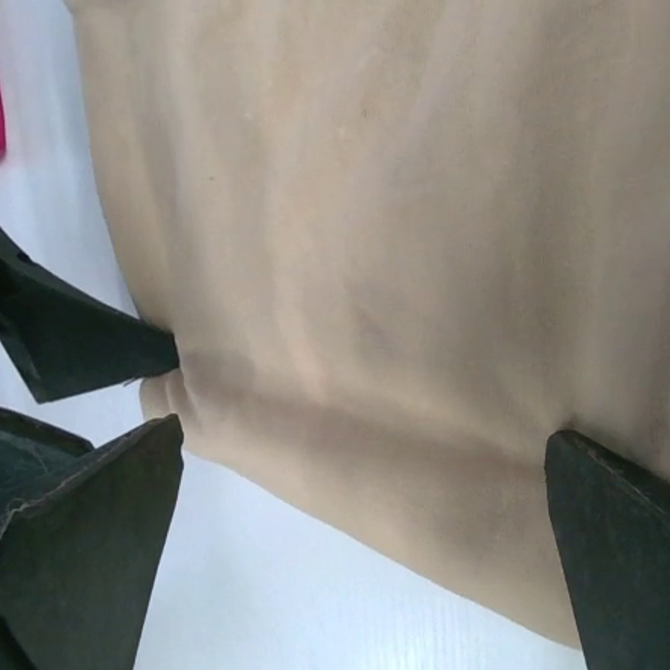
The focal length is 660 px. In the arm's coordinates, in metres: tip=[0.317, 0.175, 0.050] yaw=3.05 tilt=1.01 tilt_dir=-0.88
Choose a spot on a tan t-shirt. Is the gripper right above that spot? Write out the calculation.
Tan t-shirt: at (453, 196)
Spot straight below the gripper: (448, 415)
Error right in the image ≈ 0.001 m
Error up in the image ≈ 0.054 m
Image right, in the arm's axes = (cos(yaw), sin(yaw)) = (cos(3.05), sin(3.05)) = (-0.996, 0.091)
Image up, in the arm's axes = (-sin(yaw), cos(yaw)) = (-0.091, -0.996)
Move = error right × image right + error up × image up = 0.001 × (-0.996, 0.091) + 0.054 × (-0.091, -0.996) = (-0.006, -0.054) m
Goal = tip + move = (0.317, 0.175) + (-0.006, -0.054) = (0.311, 0.121) m
Distance to move = √((-0.006)² + (-0.054)²) = 0.054 m
Lined up (within 0.02 m)? 0.054 ≥ 0.02, so no
